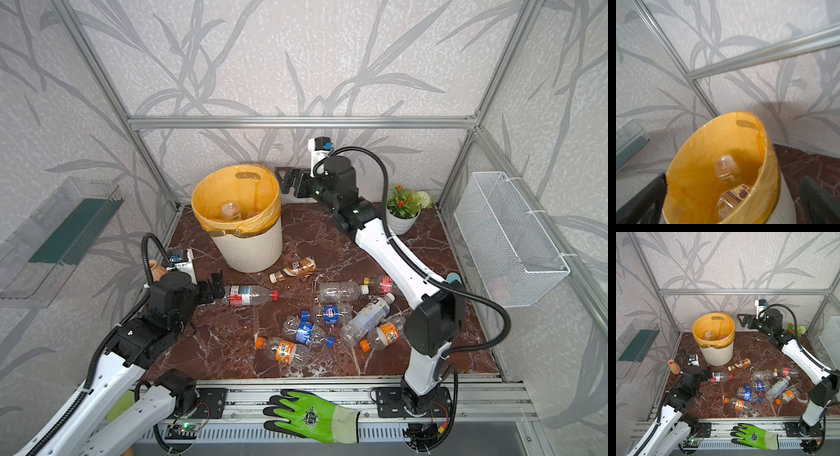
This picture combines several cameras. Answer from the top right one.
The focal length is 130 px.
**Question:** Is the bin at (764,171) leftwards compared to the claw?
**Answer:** no

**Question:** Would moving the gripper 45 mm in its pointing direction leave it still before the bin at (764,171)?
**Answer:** yes

